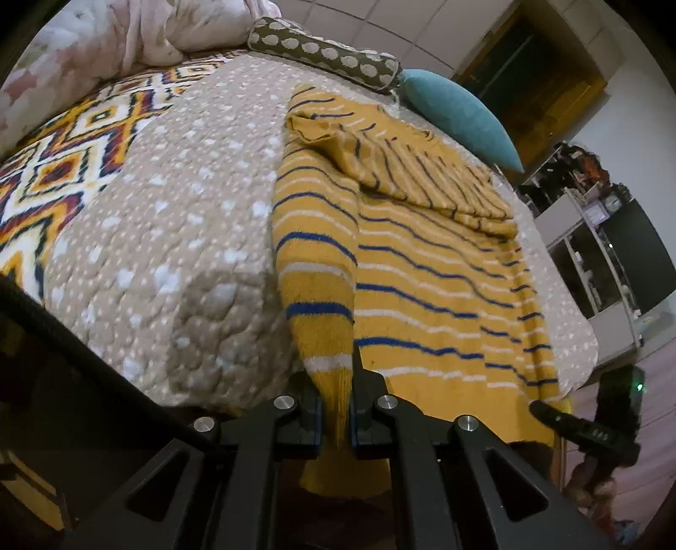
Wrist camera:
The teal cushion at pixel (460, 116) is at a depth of 20.2 inches.
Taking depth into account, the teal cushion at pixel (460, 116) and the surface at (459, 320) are 23.1 inches apart.
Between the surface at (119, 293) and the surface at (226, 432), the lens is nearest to the surface at (226, 432).
